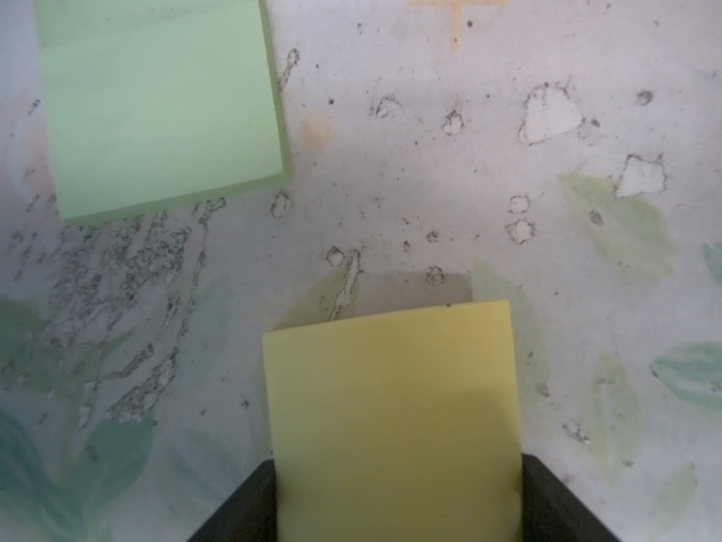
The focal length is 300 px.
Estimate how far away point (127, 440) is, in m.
0.100
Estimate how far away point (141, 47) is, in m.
0.102
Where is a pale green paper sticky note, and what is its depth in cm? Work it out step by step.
Pixel: (161, 100)
Edge pixels: (46, 113), (275, 86)
Apparent size = √((275 - 46)² + (113 - 86)²) = 231 px
True size ≈ 7.9 cm
Distance = focal length · true size / apparent size = 300 · 7.9 / 231 = 10.3 cm
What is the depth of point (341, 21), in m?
0.102
